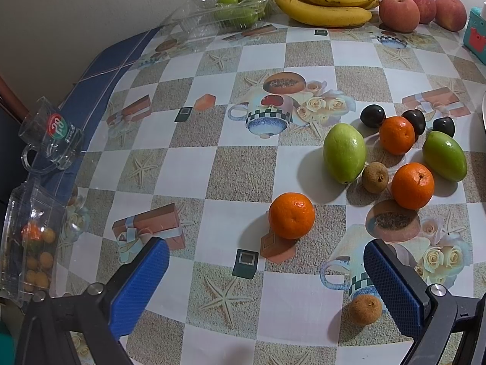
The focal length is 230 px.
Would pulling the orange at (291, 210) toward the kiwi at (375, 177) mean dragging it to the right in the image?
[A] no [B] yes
B
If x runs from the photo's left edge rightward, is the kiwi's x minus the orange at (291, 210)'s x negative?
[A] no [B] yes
A
